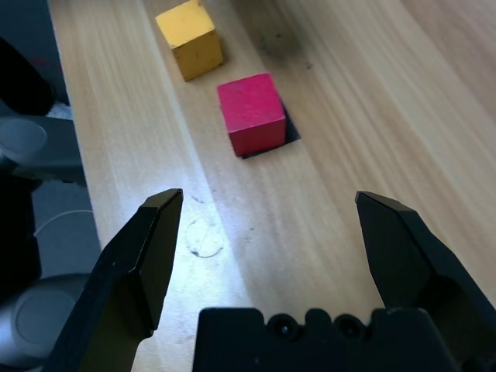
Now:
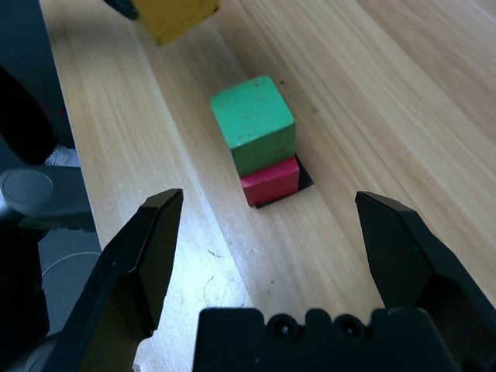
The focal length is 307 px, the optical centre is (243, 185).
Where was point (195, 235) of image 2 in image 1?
[180, 181]
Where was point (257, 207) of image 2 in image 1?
[243, 157]
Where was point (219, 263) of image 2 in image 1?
[202, 208]
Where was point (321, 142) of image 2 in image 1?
[312, 97]
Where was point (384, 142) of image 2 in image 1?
[374, 102]
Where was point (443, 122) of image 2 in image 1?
[437, 85]
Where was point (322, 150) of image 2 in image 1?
[312, 106]
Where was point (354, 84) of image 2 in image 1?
[351, 41]
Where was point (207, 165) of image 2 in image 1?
[196, 114]
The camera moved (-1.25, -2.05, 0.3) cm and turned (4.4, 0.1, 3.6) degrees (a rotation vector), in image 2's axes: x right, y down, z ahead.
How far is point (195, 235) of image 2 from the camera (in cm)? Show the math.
In image 1: (180, 181)
Lens distortion: small
With the camera's turn undone = (180, 181) rotated by (-4.4, -0.1, -3.6) degrees = (180, 209)
Parallax in y = 209 - 235 = -26 px
Pixels from centre = 209 - 185 = 24 px
Depth = (focal length · move down - pixels from centre · move ahead) / parallax = (307 · (-2.05) - 24 · 0.3) / (-26) = (-629.35 - 7.2) / (-26) = -636.55 / (-26) = 24.5 cm
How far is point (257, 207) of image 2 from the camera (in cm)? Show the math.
In image 1: (243, 157)
Lens distortion: small
With the camera's turn undone = (243, 157) rotated by (-4.4, -0.1, -3.6) degrees = (241, 181)
Parallax in y = 181 - 207 = -26 px
Pixels from centre = 181 - 185 = -4 px
Depth = (focal length · move down - pixels from centre · move ahead) / parallax = (307 · (-2.05) - (-4) · 0.3) / (-26) = (-629.35 - (-1.2)) / (-26) = -628.15 / (-26) = 24.2 cm
